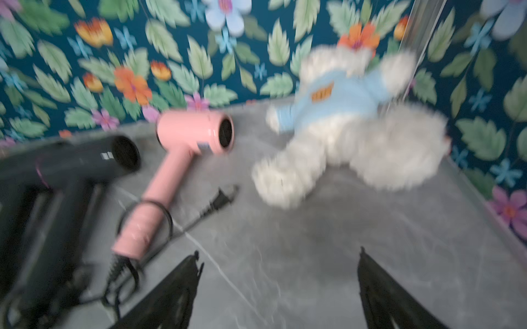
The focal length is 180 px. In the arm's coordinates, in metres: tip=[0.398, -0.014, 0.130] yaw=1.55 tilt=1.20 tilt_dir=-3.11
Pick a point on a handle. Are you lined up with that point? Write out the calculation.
Handle: at (132, 242)
Going straight down, the gripper lands at: (290, 302)
Error right in the image: about -0.189 m
Error up in the image: about 0.055 m
Image right, in the arm's axes = (cos(yaw), sin(yaw)) = (cos(1.55), sin(1.55)) = (0.021, 1.000)
Image up, in the arm's axes = (-sin(yaw), cos(yaw)) = (-1.000, 0.021)
Move = error right * image right + error up * image up = -0.189 * (0.021, 1.000) + 0.055 * (-1.000, 0.021) = (-0.059, -0.188) m
New position = tip + move = (0.398, -0.014) + (-0.059, -0.188) = (0.339, -0.202) m
Distance to move = sqrt((-0.059)^2 + (-0.188)^2) = 0.197 m
Lined up (within 0.02 m)? 0.197 >= 0.02, so no
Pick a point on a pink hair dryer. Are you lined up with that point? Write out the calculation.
Pink hair dryer: at (191, 133)
Going straight down, the gripper lands at: (290, 302)
Error right in the image: about -0.139 m
Error up in the image: about 0.199 m
Image right, in the arm's axes = (cos(yaw), sin(yaw)) = (cos(1.55), sin(1.55)) = (0.021, 1.000)
Image up, in the arm's axes = (-sin(yaw), cos(yaw)) = (-1.000, 0.021)
Move = error right * image right + error up * image up = -0.139 * (0.021, 1.000) + 0.199 * (-1.000, 0.021) = (-0.202, -0.135) m
New position = tip + move = (0.398, -0.014) + (-0.202, -0.135) = (0.196, -0.149) m
Distance to move = sqrt((-0.202)^2 + (-0.135)^2) = 0.243 m
Lined up (within 0.02 m)? 0.243 >= 0.02, so no
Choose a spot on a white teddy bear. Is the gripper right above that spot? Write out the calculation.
White teddy bear: at (394, 146)
Going straight down, the gripper lands at: (290, 302)
Error right in the image: about 0.106 m
Error up in the image: about 0.093 m
Image right, in the arm's axes = (cos(yaw), sin(yaw)) = (cos(1.55), sin(1.55)) = (0.021, 1.000)
Image up, in the arm's axes = (-sin(yaw), cos(yaw)) = (-1.000, 0.021)
Move = error right * image right + error up * image up = 0.106 * (0.021, 1.000) + 0.093 * (-1.000, 0.021) = (-0.091, 0.108) m
New position = tip + move = (0.398, -0.014) + (-0.091, 0.108) = (0.307, 0.094) m
Distance to move = sqrt((-0.091)^2 + 0.108^2) = 0.141 m
Lined up (within 0.02 m)? 0.141 >= 0.02, so no
